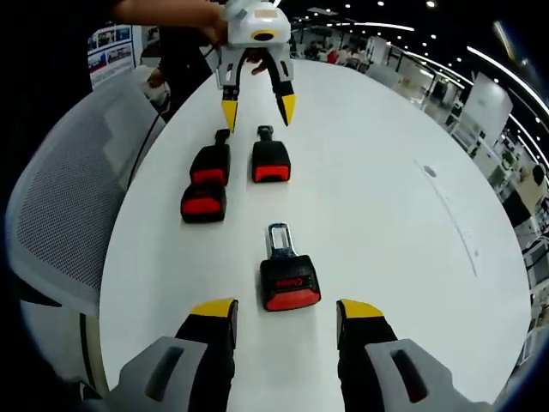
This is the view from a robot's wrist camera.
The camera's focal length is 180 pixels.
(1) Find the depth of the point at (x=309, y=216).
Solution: The camera is separated from the point at (x=309, y=216) by 219 mm.
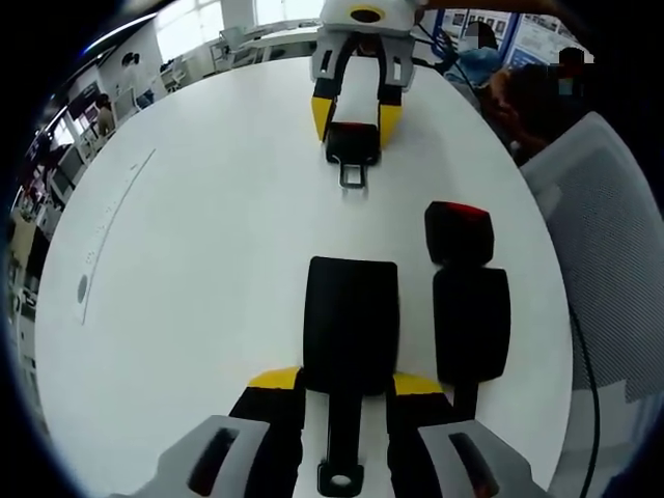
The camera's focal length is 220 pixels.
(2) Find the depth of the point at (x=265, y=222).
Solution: The camera is separated from the point at (x=265, y=222) by 166 mm.
